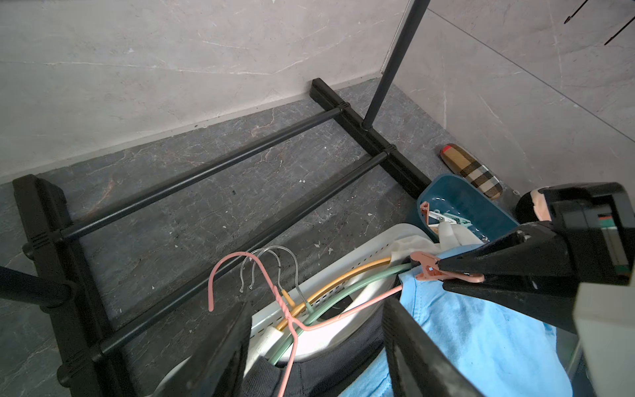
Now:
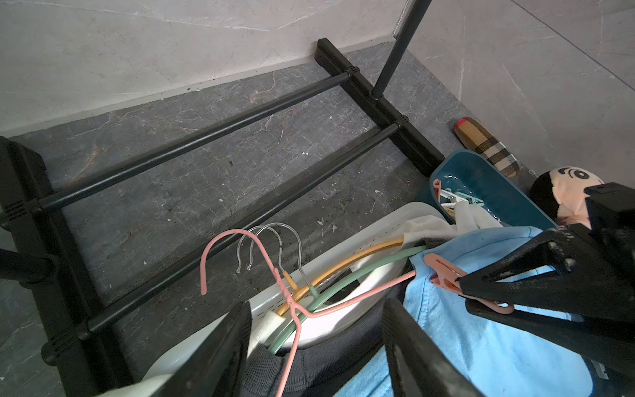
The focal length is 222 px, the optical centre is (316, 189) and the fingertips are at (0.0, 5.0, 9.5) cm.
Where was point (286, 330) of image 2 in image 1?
[285, 343]
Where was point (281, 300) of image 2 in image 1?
[280, 317]
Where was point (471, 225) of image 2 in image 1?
[453, 242]
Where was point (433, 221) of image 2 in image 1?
[418, 240]
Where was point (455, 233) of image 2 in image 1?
[438, 251]
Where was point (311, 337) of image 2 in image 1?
[308, 352]
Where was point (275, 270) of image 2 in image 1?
[274, 288]
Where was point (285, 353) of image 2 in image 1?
[284, 366]
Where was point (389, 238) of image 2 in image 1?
[379, 257]
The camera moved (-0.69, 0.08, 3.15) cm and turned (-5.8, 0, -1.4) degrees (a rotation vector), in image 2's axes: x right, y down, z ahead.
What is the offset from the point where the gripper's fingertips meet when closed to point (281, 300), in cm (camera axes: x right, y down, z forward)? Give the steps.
Same point in image 1: (280, 317)
Lens distortion: small, but non-square pixels can throw off triangulation
Depth ≈ 19.8 cm
Right of the camera ≈ -3.2 cm
Down from the camera ≈ 9.2 cm
Offset = (right, down, depth) - fingertips = (-3.2, 9.2, 19.8) - (0.0, 5.0, 9.5) = (-3.2, 4.2, 10.3) cm
Between the fingers? no
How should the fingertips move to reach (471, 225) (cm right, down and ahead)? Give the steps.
Same point in image 1: (453, 242)
Lens distortion: small
With the camera's turn undone = (453, 242) rotated by (5.8, 0, 1.4) degrees = (449, 222)
Shift in x = 449 - 471 = -22 px
Pixels from centre = 449 - 316 = 133 px
Depth = (focal length × move right - pixels from centre × move ahead) / shift = (222 × (-0.69) - 133 × 3.15) / (-22) = (-153.18 - 418.95) / (-22) = -572.13 / (-22) = 26.0 cm
Right of the camera ≈ 18.1 cm
Down from the camera ≈ 3.9 cm
Offset = (right, down, depth) - fingertips = (18.1, 3.9, 26.0) - (0.0, 5.0, 9.5) = (18.1, -1.1, 16.5) cm
Between the fingers? no
